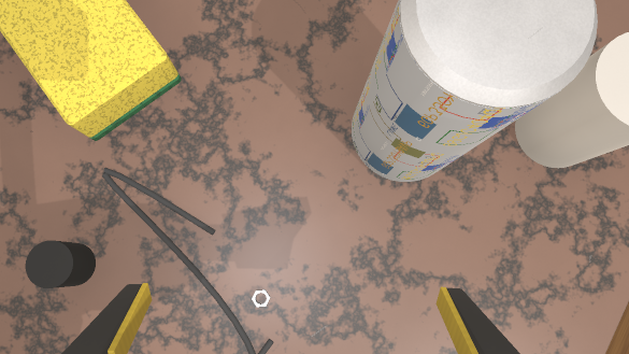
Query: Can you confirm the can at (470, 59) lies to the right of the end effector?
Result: Yes.
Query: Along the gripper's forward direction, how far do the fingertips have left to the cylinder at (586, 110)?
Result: Roughly 8.5 centimetres.
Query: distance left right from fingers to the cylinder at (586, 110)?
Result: Right: 14.3 centimetres.
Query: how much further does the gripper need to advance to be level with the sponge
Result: Roughly 13.6 centimetres.
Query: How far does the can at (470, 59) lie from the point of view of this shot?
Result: Roughly 12.4 centimetres.
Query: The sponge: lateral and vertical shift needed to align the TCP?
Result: Left: 12.5 centimetres, up: 6.8 centimetres.
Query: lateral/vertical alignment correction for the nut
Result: Left: 2.3 centimetres, down: 6.5 centimetres.
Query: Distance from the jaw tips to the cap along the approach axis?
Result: Roughly 6.2 centimetres.
